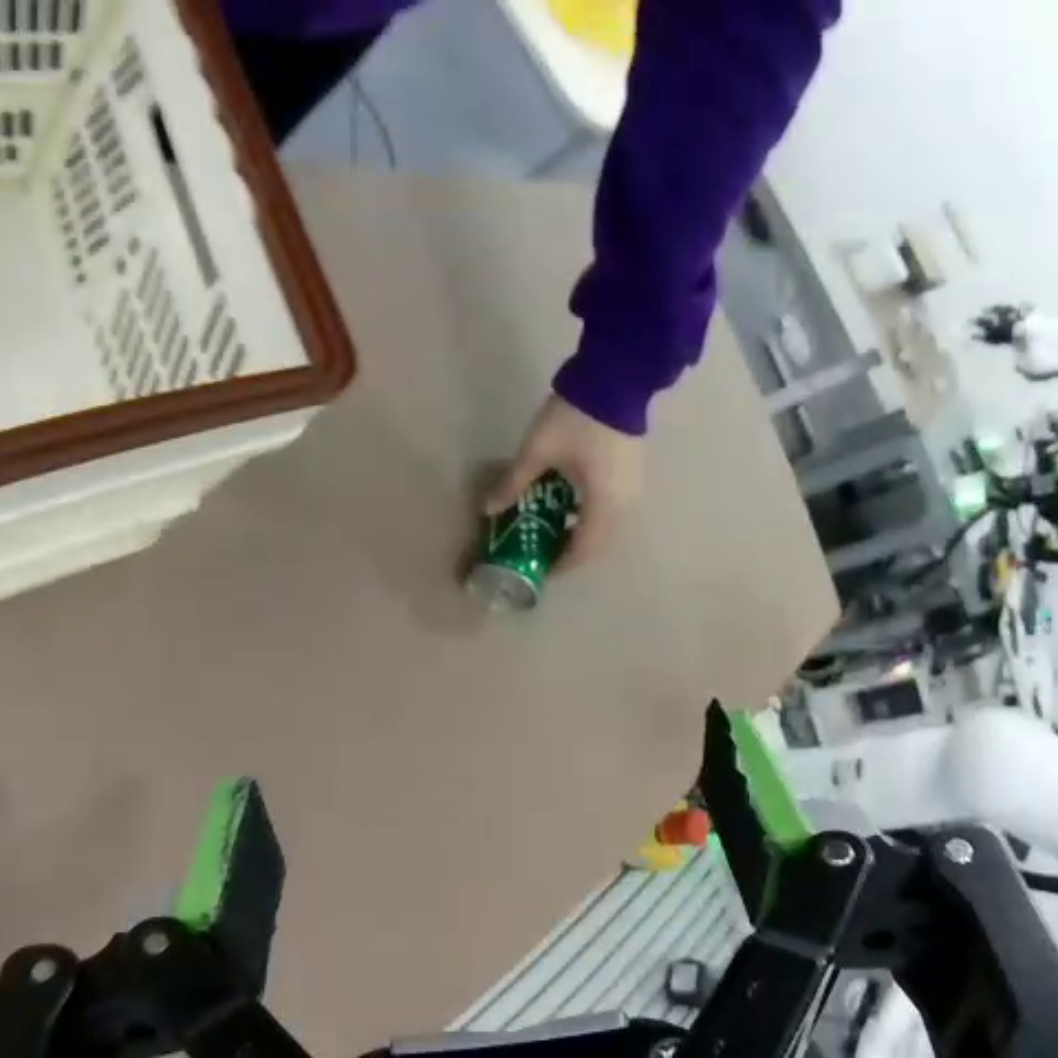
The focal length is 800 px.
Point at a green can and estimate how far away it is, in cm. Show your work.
Location: (523, 538)
Endpoints: (489, 603), (556, 474)
Apparent span = √((556 − 489)² + (603 − 474)²) = 145 px
Actual span ≈ 9.8 cm
Distance = focal length × actual span ÷ apparent span = 800 × 9.8 ÷ 145 = 54.1 cm
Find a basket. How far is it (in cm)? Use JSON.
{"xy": [34, 296], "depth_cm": 40.0}
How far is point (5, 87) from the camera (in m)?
0.319
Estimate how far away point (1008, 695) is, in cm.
206.3
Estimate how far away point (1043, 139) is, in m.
2.529
